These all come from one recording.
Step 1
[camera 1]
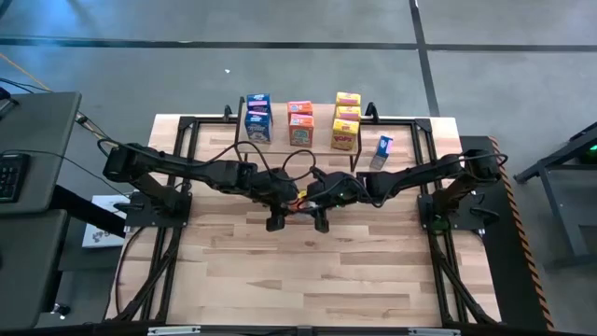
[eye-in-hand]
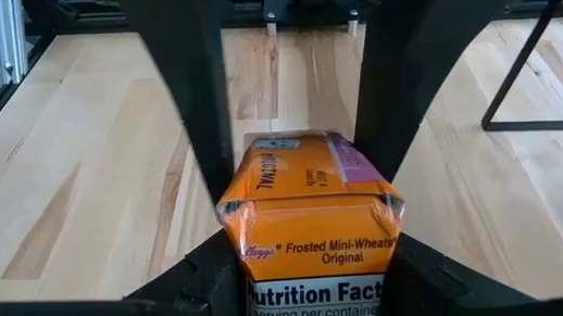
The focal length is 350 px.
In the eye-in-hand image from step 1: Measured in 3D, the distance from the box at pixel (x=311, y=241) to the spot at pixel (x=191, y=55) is 54 mm.
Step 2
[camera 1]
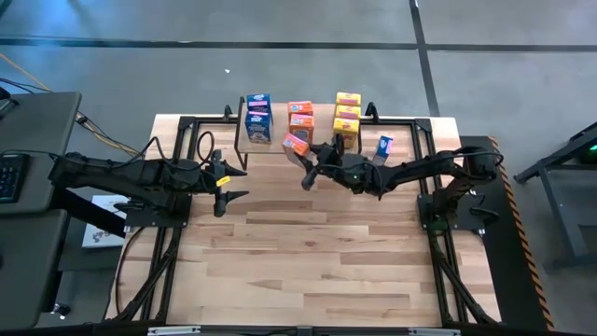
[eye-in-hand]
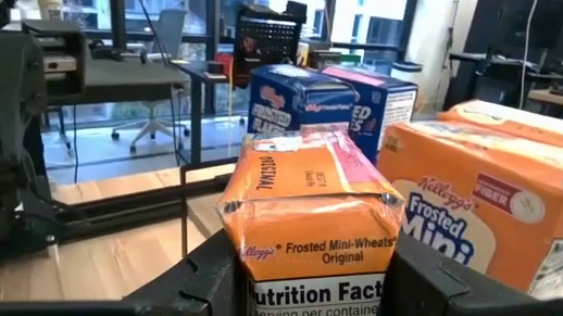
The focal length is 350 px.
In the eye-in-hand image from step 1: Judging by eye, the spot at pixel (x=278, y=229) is 75 mm from the camera.
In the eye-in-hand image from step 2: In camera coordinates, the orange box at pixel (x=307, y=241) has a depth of 75 mm.
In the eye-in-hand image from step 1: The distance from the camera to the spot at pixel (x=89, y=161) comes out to 340 mm.
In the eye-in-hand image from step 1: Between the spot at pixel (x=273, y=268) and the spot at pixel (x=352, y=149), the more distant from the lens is the spot at pixel (x=352, y=149).
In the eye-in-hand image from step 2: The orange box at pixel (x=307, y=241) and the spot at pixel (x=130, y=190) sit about 607 mm from each other.
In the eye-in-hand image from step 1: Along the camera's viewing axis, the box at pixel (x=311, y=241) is 75 mm out.
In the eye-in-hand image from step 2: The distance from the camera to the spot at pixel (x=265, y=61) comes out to 2231 mm.
